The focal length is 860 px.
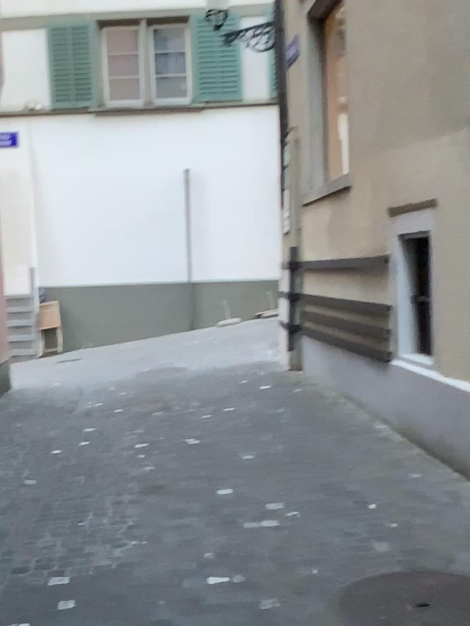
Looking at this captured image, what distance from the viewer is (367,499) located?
476 centimetres

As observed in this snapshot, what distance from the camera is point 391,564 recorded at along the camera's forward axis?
3.78m

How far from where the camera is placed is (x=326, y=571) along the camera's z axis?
12.3 feet

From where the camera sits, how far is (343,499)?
479 centimetres

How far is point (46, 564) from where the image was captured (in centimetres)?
402

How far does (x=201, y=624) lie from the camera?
3.29 m

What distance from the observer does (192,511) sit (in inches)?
186
